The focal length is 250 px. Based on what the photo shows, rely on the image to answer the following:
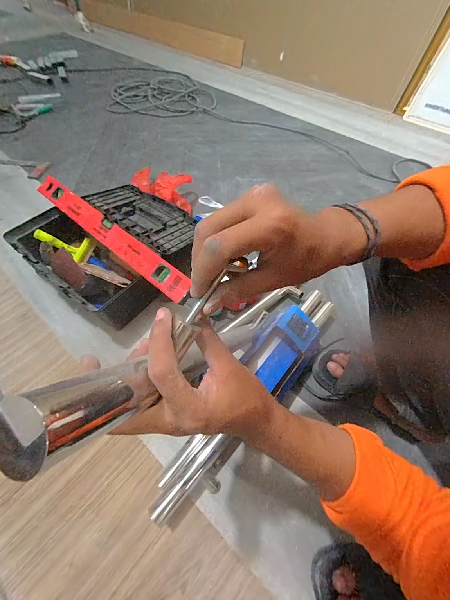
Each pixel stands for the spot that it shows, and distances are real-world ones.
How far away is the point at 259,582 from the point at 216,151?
1414 millimetres

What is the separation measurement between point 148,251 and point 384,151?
4.430ft

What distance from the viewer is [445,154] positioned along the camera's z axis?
4.048 feet

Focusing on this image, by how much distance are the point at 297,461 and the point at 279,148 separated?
4.506 feet

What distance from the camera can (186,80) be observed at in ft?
5.559

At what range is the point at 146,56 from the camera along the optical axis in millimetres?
1949

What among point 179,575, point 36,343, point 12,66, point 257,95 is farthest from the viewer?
point 12,66

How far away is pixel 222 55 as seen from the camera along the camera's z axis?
1.897m

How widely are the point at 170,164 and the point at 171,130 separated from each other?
33.0 cm

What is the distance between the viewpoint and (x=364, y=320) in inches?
27.86

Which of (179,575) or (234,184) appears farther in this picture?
(234,184)

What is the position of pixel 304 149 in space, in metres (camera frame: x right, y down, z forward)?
(0.398, -0.754, 1.240)

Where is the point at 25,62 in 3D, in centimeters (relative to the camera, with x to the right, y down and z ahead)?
(-144.9, -172.2, 179.9)

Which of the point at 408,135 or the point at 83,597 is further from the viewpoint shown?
the point at 408,135

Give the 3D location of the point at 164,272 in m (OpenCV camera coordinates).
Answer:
(-0.136, -0.063, 0.557)

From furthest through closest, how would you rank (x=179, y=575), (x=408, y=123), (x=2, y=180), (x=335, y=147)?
1. (x=408, y=123)
2. (x=335, y=147)
3. (x=2, y=180)
4. (x=179, y=575)

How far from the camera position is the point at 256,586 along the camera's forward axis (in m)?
0.425

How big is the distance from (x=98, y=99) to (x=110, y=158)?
735 millimetres

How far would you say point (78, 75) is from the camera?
68.08 inches

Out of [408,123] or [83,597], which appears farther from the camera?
[408,123]

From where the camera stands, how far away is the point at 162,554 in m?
0.453

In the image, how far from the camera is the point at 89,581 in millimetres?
445

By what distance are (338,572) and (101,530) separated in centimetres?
42.9
